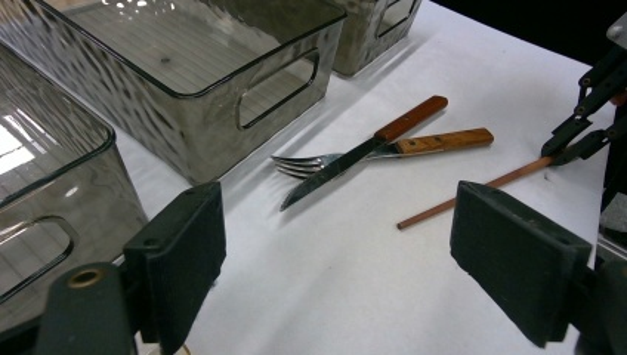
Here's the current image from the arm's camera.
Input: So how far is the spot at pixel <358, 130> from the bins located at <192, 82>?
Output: 15 centimetres.
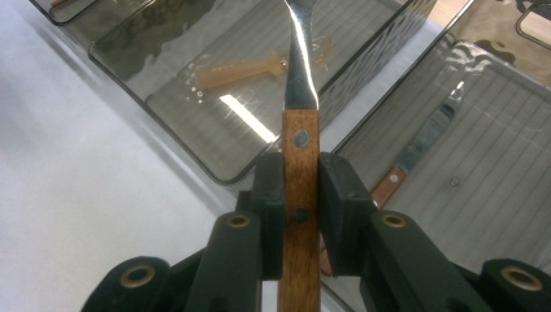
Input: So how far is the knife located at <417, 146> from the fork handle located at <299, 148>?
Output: 19 centimetres.
